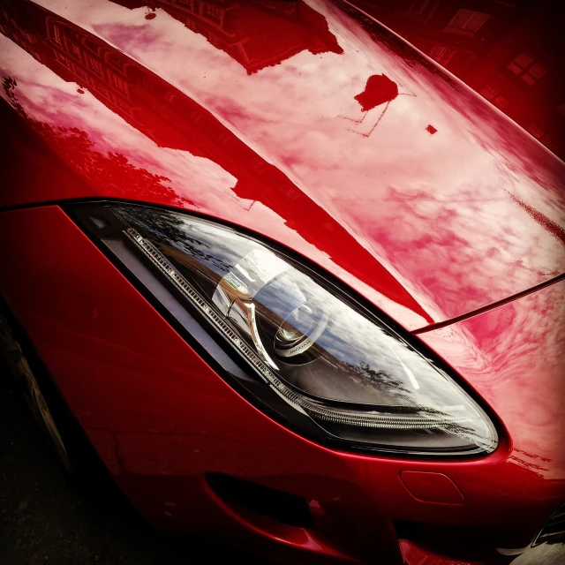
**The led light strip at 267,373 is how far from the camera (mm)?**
About 1036 mm.

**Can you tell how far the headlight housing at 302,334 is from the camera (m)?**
Roughly 1.052 m from the viewpoint.

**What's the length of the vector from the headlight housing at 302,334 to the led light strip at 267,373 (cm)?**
roughly 7.1 cm

